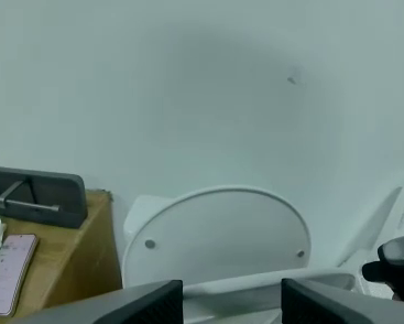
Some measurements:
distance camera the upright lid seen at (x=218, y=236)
0.233 meters.
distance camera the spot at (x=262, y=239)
0.240 meters.
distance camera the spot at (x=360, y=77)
0.381 meters.
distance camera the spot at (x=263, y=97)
0.401 meters.
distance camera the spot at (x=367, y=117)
0.416 meters.
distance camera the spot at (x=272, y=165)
0.451 meters.
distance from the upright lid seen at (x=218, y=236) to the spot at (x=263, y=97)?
0.348 meters.
